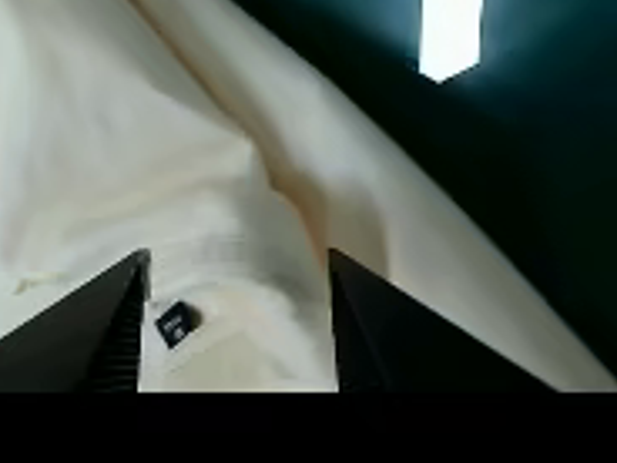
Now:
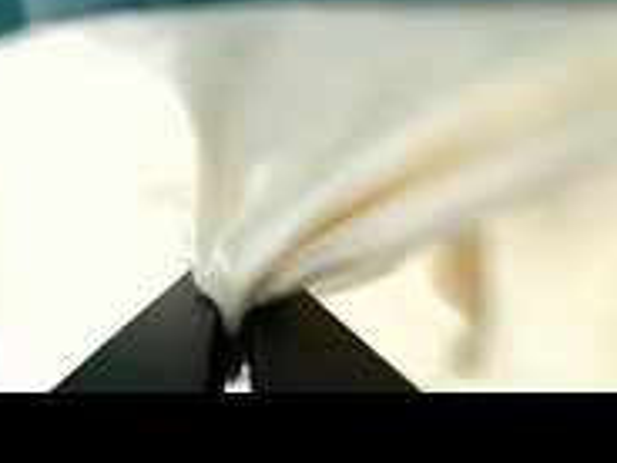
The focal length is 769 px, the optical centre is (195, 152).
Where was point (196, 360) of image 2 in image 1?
on the gripper
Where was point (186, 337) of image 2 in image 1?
on the gripper
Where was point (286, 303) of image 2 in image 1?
on the gripper
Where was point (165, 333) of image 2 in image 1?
on the gripper
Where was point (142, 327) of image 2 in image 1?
on the gripper
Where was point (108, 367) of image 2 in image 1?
on the gripper
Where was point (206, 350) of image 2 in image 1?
on the gripper
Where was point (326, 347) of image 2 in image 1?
on the gripper
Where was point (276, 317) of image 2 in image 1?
on the gripper
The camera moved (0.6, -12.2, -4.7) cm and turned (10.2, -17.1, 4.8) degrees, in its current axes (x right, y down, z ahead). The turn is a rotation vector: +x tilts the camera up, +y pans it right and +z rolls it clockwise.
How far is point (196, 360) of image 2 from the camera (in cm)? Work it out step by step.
Match in image 1: it moves with the camera, so can't triangulate
Depth by eye ≈ 11.4 cm
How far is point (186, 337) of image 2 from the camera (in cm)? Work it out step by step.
Match in image 1: it moves with the camera, so can't triangulate
Depth by eye ≈ 12.2 cm
